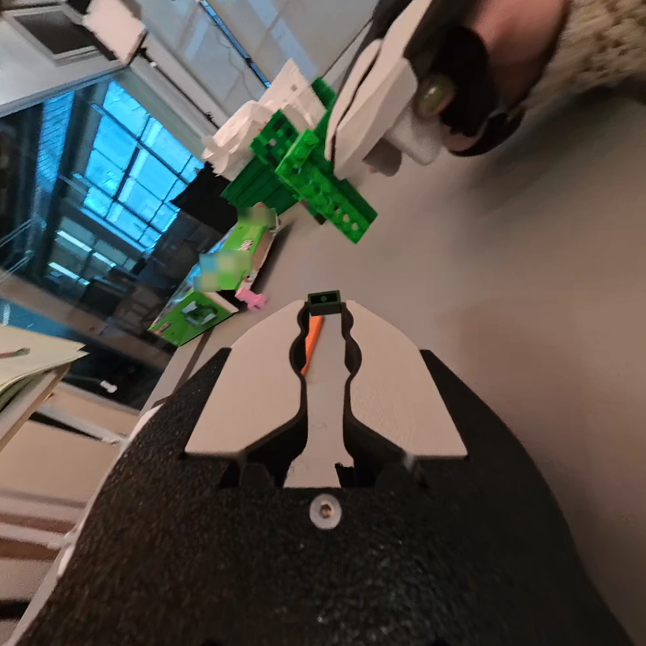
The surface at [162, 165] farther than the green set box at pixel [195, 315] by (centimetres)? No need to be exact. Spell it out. Three hundred seventy-four centimetres.
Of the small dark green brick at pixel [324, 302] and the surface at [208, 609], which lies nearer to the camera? The surface at [208, 609].
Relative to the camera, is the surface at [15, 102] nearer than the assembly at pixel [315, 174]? No.
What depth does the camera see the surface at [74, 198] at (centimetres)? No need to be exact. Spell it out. Four hundred fourteen centimetres.
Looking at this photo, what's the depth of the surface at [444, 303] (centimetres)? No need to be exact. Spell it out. Eighteen centimetres.
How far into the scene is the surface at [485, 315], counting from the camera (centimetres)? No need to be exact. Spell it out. Fifteen centimetres.
